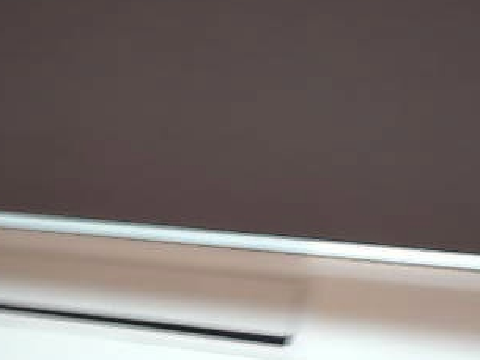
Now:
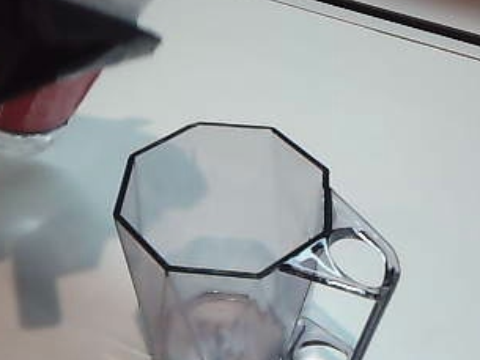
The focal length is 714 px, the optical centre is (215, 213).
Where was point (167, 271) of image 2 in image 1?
out of view
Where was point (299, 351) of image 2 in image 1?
out of view
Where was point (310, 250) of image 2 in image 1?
out of view
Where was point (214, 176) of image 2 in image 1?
out of view
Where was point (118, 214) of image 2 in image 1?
out of view
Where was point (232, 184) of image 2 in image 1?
out of view
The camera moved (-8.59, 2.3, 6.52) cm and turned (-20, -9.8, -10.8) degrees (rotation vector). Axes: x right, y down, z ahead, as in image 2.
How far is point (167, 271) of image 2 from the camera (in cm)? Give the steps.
In image 1: out of view, so can't triangulate
Estimated depth ≈ 23.9 cm
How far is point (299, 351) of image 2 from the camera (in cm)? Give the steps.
In image 1: out of view, so can't triangulate
Estimated depth ≈ 31.6 cm
